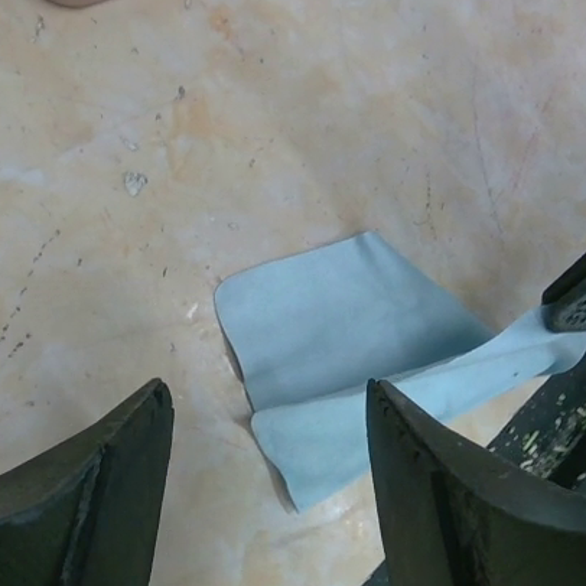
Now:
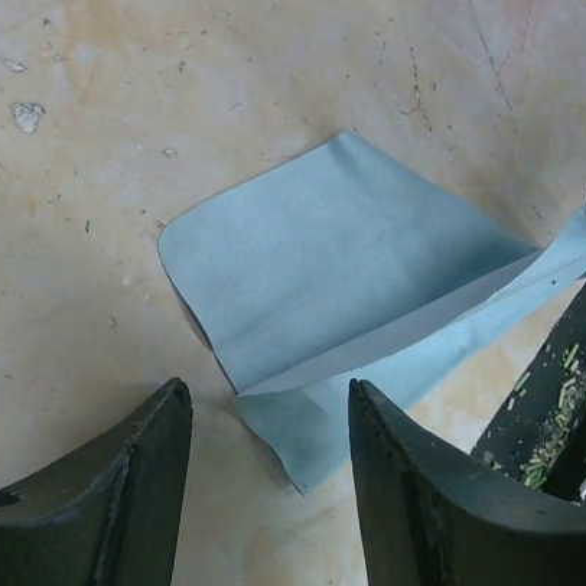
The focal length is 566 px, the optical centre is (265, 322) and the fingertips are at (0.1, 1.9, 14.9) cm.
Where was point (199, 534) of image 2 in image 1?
[213, 527]
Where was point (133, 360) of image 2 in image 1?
[182, 379]
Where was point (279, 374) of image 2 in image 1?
[289, 408]
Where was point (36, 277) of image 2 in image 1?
[121, 304]
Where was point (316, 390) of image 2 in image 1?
[319, 427]
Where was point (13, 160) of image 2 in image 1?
[118, 214]
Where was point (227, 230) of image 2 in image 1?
[268, 291]
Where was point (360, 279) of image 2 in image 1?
[364, 346]
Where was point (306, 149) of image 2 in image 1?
[337, 239]
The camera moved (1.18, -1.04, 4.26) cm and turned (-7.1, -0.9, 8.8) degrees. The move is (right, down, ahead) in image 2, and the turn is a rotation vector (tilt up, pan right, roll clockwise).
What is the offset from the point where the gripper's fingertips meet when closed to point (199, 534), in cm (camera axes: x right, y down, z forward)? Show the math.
Match in image 1: (213, 527)
Lens distortion: small
With the camera's turn undone = (213, 527) rotated by (7.1, 0.9, -8.8) degrees = (249, 455)
Parallax in y = 455 − 534 = -79 px
Pixels from centre = 455 − 322 = 133 px
Depth = (focal length × move down − pixels from centre × move ahead) / parallax = (566 × (-1.04) − 133 × 4.26) / (-79) = (-588.64 − 566.58) / (-79) = -1155.22 / (-79) = 14.6 cm
Right of the camera = (x − centre x) × depth / focal length = (199 − 265) × 14.6 / 566 = -1.7 cm
Down from the camera = (y − centre y) × depth / focal length = (534 − 322) × 14.6 / 566 = 5.5 cm
Offset = (right, down, depth) − fingertips = (-1.7, 5.5, 14.6) − (0.1, 1.9, 14.9) = (-1.8, 3.6, -0.3) cm
Between the fingers? no
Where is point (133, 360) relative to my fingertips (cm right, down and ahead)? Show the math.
Match in image 1: (182, 379)
Lens distortion: small
With the camera's turn undone = (182, 379) rotated by (7.1, 0.9, -8.8) degrees = (196, 320)
Parallax in x = 196 − 133 = 63 px
Pixels from centre = 196 − 265 = -69 px
Depth = (focal length × move right − pixels from centre × move ahead) / parallax = (566 × 1.18 − (-69) × 4.26) / 63 = (667.88 − (-293.94)) / 63 = 961.82 / 63 = 15.3 cm
Right of the camera = (x − centre x) × depth / focal length = (133 − 265) × 15.3 / 566 = -3.6 cm
Down from the camera = (y − centre y) × depth / focal length = (360 − 322) × 15.3 / 566 = 1.0 cm
Offset = (right, down, depth) − fingertips = (-3.6, 1.0, 15.3) − (0.1, 1.9, 14.9) = (-3.7, -0.9, 0.4) cm
Between the fingers? maybe
